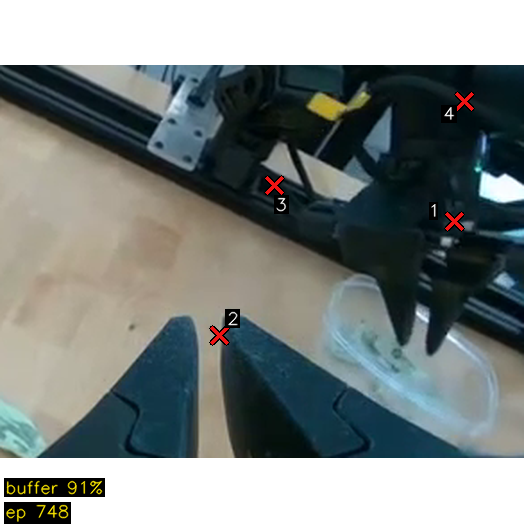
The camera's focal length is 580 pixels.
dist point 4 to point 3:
10.6 inches
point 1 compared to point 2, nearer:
point 1
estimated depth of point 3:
23.4 inches
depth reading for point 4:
13.6 inches
